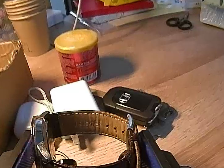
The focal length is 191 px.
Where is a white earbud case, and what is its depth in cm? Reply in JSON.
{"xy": [27, 115], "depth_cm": 20.3}
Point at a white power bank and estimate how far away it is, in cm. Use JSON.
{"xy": [73, 96], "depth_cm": 20.9}
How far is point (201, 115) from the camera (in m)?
0.192
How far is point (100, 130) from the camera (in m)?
0.137
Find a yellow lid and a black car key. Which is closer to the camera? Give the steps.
Yellow lid: pixel (76, 40), depth: about 24.0 cm
Black car key: pixel (132, 102), depth: about 20.0 cm
Comparison: 20.0 < 24.0
Answer: black car key
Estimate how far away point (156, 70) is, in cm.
26.7
